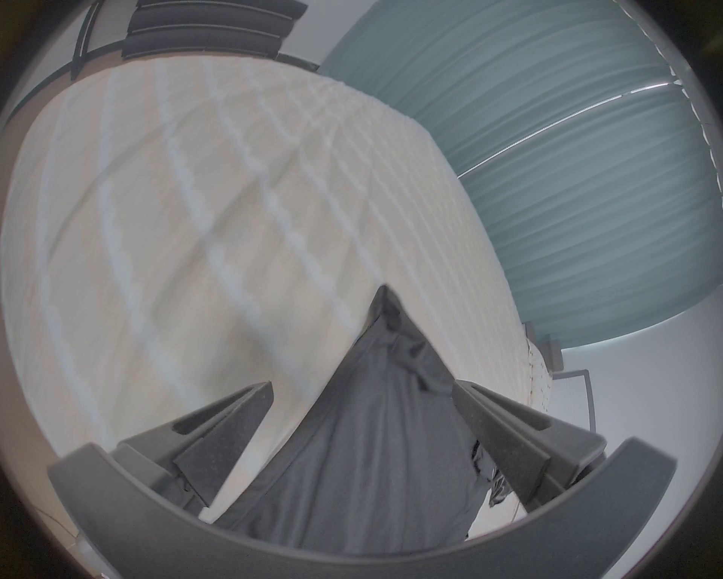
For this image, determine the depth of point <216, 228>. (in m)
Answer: 0.138 metres.
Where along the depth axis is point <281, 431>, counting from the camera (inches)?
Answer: 5.1 inches.
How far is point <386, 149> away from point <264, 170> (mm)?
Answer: 351 millimetres.
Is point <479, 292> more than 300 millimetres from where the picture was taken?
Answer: Yep.
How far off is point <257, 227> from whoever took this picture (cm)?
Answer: 16.4 centimetres.
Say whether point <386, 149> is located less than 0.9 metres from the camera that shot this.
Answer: Yep.
